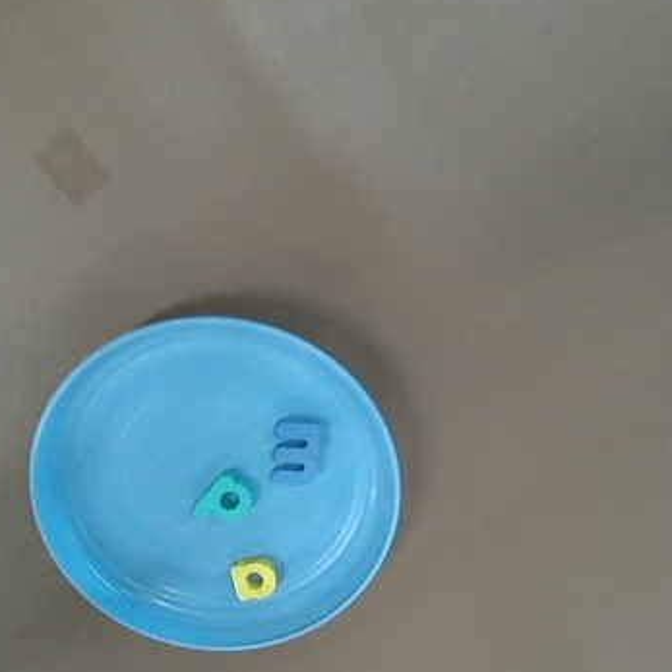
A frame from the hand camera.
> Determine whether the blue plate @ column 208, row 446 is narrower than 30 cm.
Yep.
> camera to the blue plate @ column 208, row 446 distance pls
Around 41.1 cm.
